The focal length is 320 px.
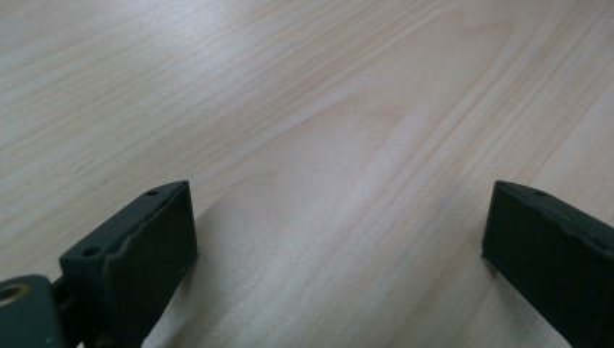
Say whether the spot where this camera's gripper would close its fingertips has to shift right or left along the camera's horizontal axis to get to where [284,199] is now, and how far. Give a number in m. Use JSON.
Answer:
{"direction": "left", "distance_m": 0.017}

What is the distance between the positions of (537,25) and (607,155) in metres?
0.072

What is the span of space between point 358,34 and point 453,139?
0.067m

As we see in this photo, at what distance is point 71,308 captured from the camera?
53 millimetres

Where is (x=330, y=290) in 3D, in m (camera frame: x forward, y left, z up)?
(0.096, -0.007, -0.035)

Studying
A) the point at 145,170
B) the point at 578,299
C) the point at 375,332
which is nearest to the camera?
the point at 578,299

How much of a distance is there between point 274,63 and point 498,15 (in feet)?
0.372

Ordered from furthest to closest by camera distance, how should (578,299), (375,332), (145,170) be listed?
1. (145,170)
2. (375,332)
3. (578,299)

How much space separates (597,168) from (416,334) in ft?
0.304

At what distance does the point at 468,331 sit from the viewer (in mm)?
91

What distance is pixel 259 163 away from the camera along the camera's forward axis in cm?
11.6

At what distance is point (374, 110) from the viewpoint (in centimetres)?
12.6

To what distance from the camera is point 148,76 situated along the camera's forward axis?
13.5 cm

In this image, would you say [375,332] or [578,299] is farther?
[375,332]

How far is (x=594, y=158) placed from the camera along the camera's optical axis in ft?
0.383

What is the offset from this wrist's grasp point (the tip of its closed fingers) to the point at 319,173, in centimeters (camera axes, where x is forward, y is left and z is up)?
(0.0, 0.5, 0.8)

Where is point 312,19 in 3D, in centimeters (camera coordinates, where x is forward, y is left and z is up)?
(15.1, -0.2, 7.5)

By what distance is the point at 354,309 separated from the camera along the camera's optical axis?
0.306 ft

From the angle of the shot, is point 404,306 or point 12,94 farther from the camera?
point 12,94

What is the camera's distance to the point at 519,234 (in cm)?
7.5

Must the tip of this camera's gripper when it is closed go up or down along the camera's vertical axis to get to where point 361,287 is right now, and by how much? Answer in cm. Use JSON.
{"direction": "down", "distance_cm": 2.7}

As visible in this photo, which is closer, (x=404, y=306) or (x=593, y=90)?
(x=404, y=306)

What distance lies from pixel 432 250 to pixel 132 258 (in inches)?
3.36

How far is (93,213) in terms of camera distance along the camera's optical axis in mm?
107

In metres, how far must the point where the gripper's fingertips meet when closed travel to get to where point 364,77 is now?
0.055

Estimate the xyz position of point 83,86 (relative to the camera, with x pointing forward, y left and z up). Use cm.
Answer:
(13.2, 9.5, 3.7)

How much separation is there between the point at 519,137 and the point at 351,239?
79mm
